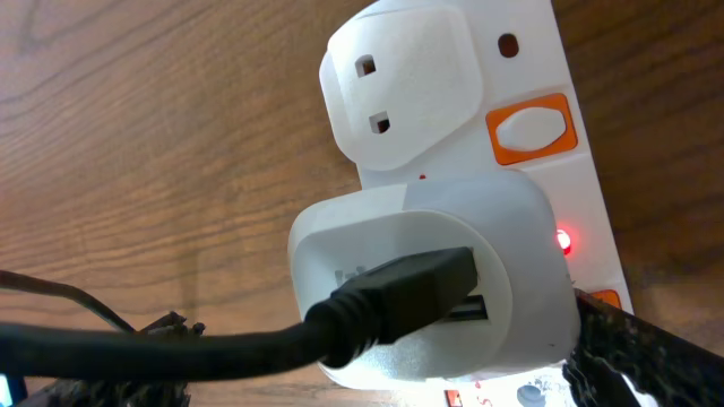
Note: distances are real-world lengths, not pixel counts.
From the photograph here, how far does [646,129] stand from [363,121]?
83mm

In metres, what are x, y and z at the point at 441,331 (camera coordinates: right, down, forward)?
(0.018, 0.028, 0.078)

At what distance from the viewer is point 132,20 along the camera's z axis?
0.659 ft

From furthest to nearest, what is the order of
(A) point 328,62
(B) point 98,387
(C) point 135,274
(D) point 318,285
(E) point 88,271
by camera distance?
(E) point 88,271
(C) point 135,274
(A) point 328,62
(D) point 318,285
(B) point 98,387

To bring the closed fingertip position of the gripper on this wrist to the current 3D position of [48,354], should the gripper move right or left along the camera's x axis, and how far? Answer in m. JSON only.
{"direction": "left", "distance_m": 0.031}

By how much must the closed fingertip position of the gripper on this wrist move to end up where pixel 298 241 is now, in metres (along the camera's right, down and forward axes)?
(-0.016, -0.025, 0.001)

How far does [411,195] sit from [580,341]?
0.05 meters

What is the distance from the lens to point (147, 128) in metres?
0.20

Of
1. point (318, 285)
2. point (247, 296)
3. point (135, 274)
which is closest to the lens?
point (318, 285)

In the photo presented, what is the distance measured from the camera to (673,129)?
10.4cm

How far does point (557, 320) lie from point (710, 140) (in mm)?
76

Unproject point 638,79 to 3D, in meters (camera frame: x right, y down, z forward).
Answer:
(0.082, -0.036, 0.107)

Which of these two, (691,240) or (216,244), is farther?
(216,244)

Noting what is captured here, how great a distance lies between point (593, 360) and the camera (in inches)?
2.84

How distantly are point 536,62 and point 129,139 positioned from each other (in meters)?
0.21

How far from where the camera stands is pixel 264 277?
176 mm

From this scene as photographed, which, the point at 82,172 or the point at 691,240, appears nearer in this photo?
the point at 691,240

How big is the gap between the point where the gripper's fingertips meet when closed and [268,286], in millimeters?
91

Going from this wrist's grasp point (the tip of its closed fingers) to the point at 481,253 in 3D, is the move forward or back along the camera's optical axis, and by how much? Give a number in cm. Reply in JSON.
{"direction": "back", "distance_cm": 2.2}

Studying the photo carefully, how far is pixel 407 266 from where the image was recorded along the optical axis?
0.07 metres

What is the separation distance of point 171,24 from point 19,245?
0.755 ft

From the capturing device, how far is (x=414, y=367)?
8.1 cm

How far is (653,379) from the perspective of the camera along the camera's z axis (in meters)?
0.06

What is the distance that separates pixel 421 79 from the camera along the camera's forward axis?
0.345 ft

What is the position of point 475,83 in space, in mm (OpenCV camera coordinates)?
(32, -32, 100)

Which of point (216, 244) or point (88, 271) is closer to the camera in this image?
point (216, 244)

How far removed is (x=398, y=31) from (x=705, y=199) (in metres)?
0.10
